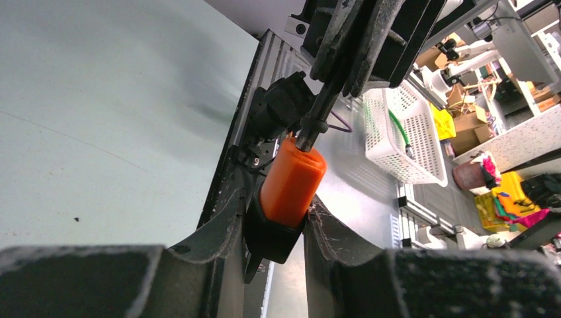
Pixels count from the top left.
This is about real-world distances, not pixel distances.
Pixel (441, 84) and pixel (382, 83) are 132.2 cm apart.
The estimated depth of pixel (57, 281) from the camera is 3.1 cm.
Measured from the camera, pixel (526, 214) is 325.5 cm away.
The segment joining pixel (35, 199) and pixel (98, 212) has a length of 6.5 cm.
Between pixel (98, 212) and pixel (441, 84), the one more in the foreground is pixel (98, 212).
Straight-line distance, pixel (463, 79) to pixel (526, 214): 207.8 cm.
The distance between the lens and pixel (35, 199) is 32.2 cm.
